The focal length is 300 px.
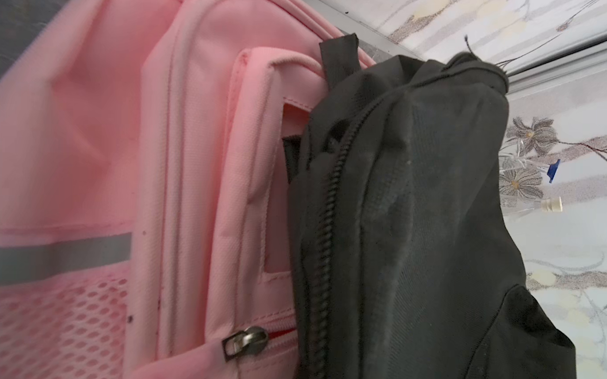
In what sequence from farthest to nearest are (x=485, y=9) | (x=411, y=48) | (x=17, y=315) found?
1. (x=411, y=48)
2. (x=485, y=9)
3. (x=17, y=315)

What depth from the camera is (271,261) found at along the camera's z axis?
130mm

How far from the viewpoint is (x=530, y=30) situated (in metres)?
0.42

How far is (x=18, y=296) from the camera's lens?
0.292 ft

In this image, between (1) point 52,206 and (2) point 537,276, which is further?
(2) point 537,276

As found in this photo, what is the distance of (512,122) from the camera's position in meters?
0.61

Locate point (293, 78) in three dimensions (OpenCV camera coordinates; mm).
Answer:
(-3, -46, 134)

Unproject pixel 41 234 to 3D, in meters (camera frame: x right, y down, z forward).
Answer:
(-0.070, 0.011, 0.093)

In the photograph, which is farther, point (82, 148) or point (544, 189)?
point (544, 189)

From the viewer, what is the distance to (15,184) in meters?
0.09

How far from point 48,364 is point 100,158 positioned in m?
0.06

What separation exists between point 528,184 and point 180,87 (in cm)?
73.2

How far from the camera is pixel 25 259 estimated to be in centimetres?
9.0

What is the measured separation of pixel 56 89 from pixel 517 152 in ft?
2.48

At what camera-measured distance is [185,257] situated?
10.6 cm

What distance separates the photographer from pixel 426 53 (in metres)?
0.44

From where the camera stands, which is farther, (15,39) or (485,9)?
(485,9)

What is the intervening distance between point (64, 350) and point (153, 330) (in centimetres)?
2.3

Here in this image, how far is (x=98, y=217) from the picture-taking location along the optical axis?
0.11 m

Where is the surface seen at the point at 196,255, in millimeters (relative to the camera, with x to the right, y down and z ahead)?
(-35, 21, 110)

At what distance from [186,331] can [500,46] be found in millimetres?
585

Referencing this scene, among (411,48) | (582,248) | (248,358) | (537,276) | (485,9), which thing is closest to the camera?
(248,358)

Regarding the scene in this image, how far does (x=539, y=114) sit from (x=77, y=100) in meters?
0.75
